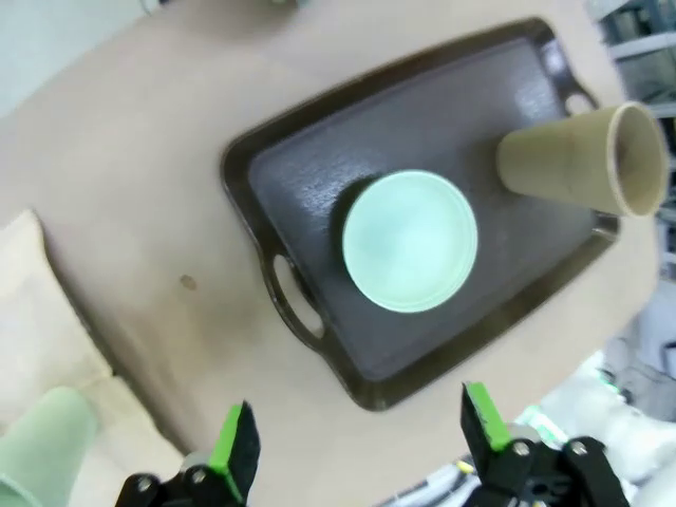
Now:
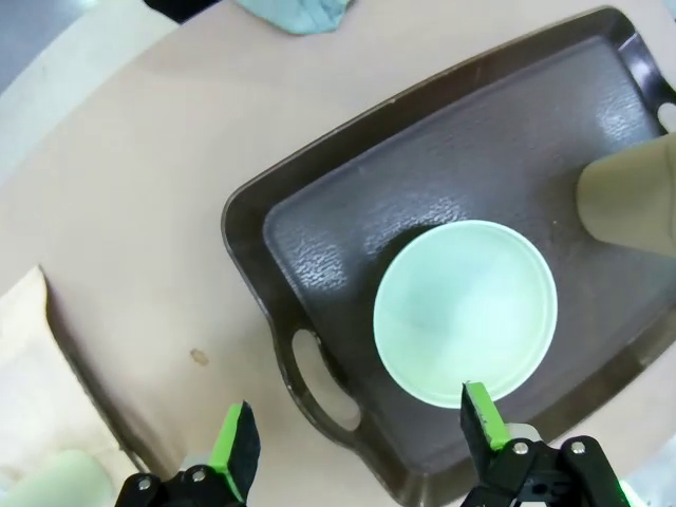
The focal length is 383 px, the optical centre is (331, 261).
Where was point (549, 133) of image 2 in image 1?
[476, 111]
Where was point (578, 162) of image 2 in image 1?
[496, 133]
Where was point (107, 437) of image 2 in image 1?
[98, 366]
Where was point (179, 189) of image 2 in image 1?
[179, 137]
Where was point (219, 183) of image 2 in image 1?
[214, 133]
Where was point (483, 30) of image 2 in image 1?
[431, 25]
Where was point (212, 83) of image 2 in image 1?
[212, 50]
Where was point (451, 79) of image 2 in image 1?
[404, 64]
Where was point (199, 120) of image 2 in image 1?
[199, 80]
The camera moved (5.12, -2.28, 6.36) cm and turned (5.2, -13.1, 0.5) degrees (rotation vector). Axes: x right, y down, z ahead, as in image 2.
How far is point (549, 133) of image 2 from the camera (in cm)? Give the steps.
Same point in image 1: (476, 111)
Lens distortion: too large to triangulate
Estimated depth ≈ 27.0 cm
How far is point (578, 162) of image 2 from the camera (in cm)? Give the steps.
Same point in image 1: (496, 133)
Lens distortion: too large to triangulate
Estimated depth ≈ 27.4 cm
